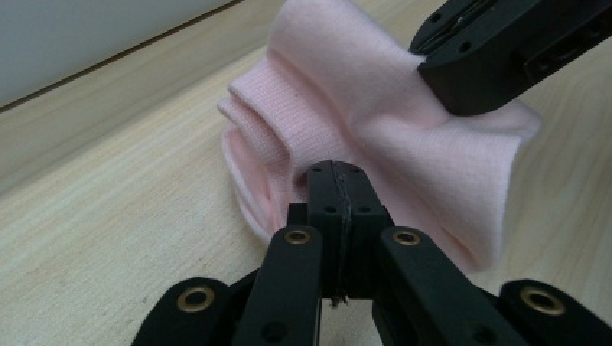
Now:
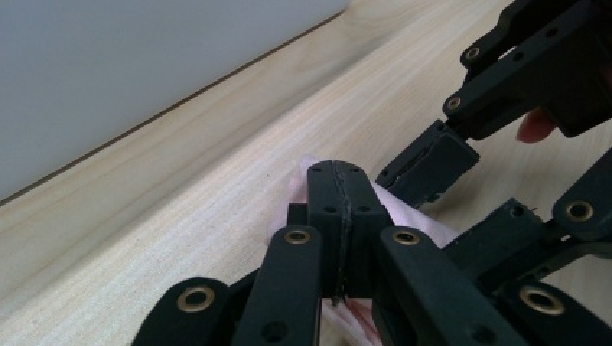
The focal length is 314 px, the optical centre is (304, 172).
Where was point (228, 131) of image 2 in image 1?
[168, 81]
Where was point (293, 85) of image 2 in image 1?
[242, 39]
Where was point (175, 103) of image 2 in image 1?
[115, 53]
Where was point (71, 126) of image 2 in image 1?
out of view
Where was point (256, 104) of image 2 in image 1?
[200, 56]
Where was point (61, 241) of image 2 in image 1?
out of view
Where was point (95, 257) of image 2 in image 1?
[16, 192]
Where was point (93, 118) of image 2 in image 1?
[17, 61]
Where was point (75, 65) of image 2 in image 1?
out of view
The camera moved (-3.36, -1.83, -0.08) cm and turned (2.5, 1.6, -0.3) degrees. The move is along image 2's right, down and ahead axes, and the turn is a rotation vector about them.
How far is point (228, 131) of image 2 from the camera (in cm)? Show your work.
Same point in image 1: (168, 81)
Lens distortion: small
Corrected for the turn = (168, 81) rotated by (-2.5, -1.6, 0.3) degrees = (160, 94)
Parallax in x = 160 - 228 = -68 px
Pixels from centre = 160 - 304 = -144 px
Depth = (focal length * move right - pixels from centre * move ahead) / parallax = (314 * (-3.36) - (-144) * (-0.08)) / (-68) = (-1055.04 - 11.52) / (-68) = -1066.56 / (-68) = 15.7 cm
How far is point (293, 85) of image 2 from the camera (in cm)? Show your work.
Same point in image 1: (242, 39)
Lens distortion: small
Corrected for the turn = (242, 39) rotated by (-2.5, -1.6, 0.3) degrees = (235, 54)
Parallax in x = 235 - 293 = -58 px
Pixels from centre = 235 - 304 = -69 px
Depth = (focal length * move right - pixels from centre * move ahead) / parallax = (314 * (-3.36) - (-69) * (-0.08)) / (-58) = (-1055.04 - 5.52) / (-58) = -1060.56 / (-58) = 18.3 cm
